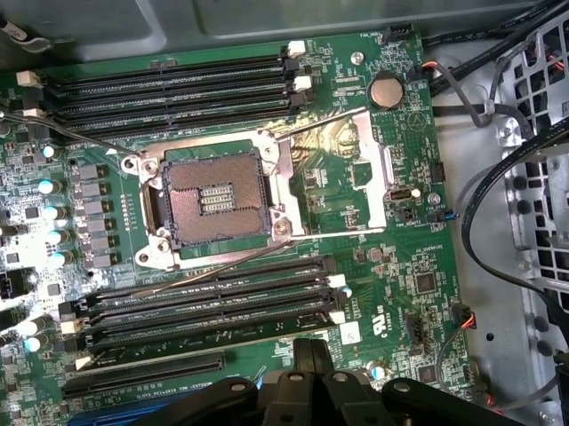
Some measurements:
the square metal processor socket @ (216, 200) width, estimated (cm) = 5.8
